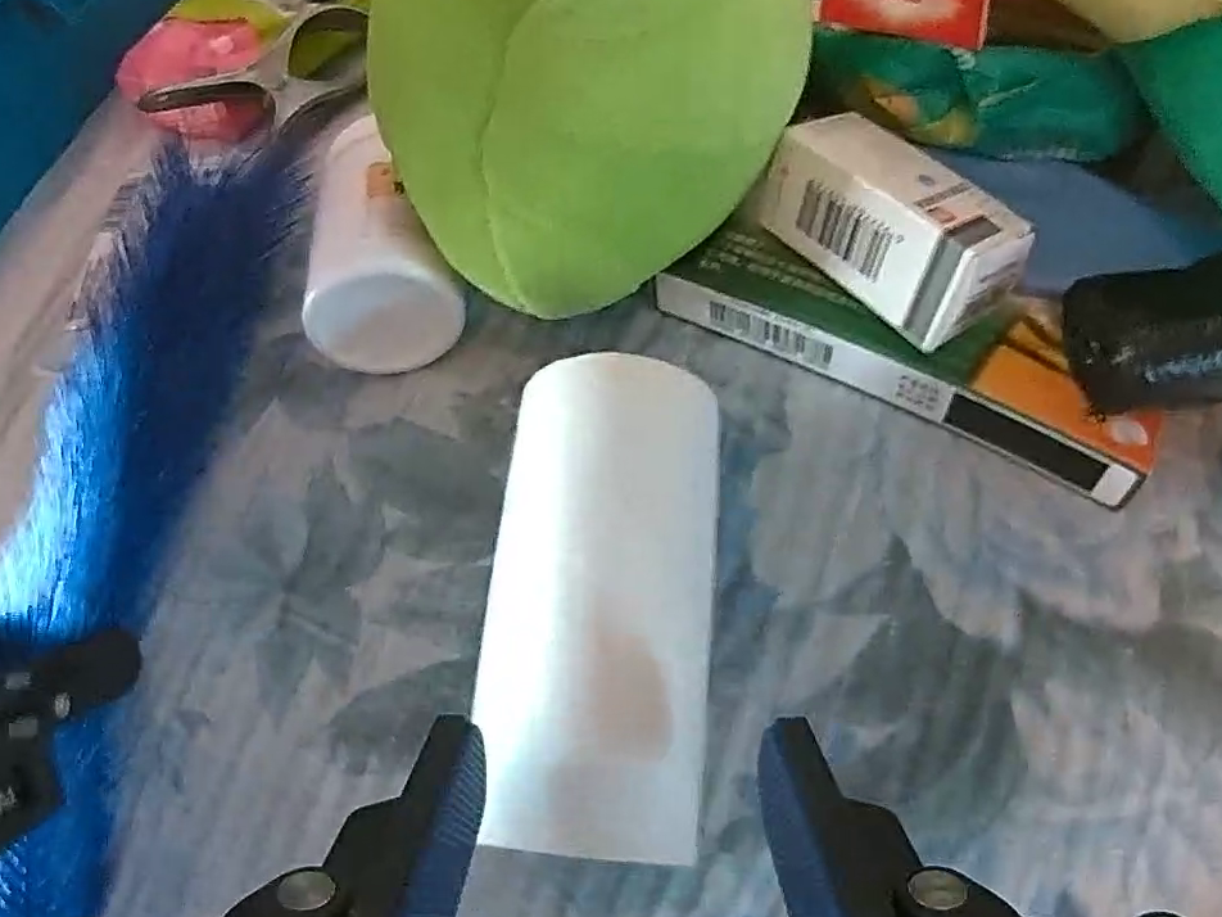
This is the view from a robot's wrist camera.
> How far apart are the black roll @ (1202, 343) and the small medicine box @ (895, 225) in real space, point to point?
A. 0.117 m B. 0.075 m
B. 0.075 m
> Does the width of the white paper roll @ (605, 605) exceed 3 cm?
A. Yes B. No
A. Yes
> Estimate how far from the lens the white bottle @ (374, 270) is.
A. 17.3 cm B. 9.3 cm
A. 17.3 cm
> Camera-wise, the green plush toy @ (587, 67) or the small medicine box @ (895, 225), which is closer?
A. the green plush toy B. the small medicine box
A. the green plush toy
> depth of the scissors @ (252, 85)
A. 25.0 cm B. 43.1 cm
A. 25.0 cm
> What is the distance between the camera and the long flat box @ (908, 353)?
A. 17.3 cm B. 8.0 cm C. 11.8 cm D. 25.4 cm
A. 17.3 cm
